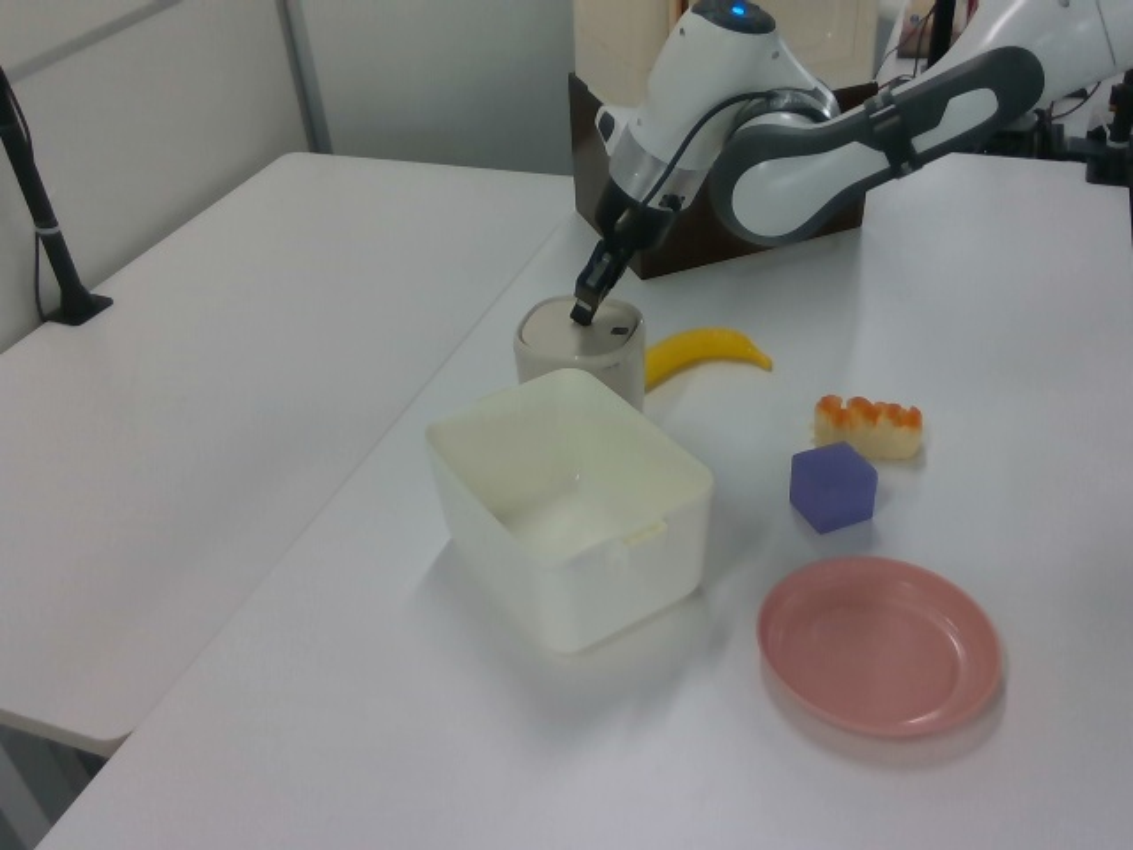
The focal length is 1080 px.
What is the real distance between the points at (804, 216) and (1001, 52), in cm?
18.3
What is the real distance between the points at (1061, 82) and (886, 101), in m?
0.130
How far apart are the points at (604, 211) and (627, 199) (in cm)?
3.0
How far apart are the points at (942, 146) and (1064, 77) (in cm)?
10.0
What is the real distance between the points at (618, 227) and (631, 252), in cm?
6.6
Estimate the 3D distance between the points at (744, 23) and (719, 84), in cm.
5.1
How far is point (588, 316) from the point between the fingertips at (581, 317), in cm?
1.7
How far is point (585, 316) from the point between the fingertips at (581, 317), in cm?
2.1
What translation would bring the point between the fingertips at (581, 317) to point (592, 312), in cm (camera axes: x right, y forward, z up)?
1.1, -1.9, 0.4
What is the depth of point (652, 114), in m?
0.948
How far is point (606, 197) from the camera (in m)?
1.027
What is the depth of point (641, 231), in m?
1.020
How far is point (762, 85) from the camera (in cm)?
92.0
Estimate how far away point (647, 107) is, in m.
0.954
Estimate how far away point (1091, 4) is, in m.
0.785
